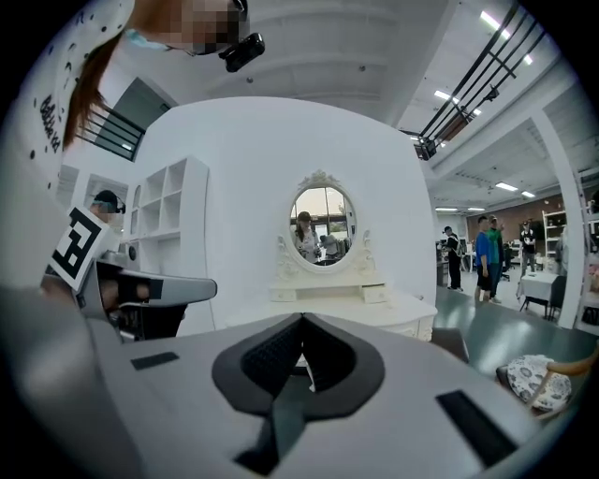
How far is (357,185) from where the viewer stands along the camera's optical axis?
0.923 metres

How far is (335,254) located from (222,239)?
879 mm

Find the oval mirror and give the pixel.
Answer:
(323,225)

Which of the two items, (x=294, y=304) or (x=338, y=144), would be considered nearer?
(x=294, y=304)

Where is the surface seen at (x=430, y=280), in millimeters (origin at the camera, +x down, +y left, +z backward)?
(306, -1010, -851)

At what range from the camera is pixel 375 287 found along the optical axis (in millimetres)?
746

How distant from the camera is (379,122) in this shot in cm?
96.3

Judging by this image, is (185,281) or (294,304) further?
(294,304)

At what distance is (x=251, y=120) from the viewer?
105.0 cm

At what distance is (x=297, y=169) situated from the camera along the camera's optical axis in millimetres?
973

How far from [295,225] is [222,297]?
2.734 feet

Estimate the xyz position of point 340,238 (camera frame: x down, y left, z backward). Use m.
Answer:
(-0.020, -0.267, -0.952)

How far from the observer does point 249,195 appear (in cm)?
101.7

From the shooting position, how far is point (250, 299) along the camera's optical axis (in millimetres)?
989

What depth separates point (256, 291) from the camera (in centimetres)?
98.4

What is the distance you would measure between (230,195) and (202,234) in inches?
16.08

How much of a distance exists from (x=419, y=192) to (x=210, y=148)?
1912 mm
